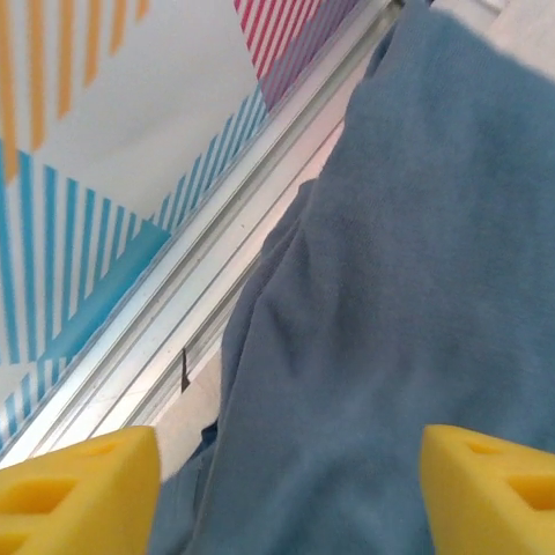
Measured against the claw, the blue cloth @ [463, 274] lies right.
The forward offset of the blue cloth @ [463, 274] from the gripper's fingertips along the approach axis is 10.0 cm.
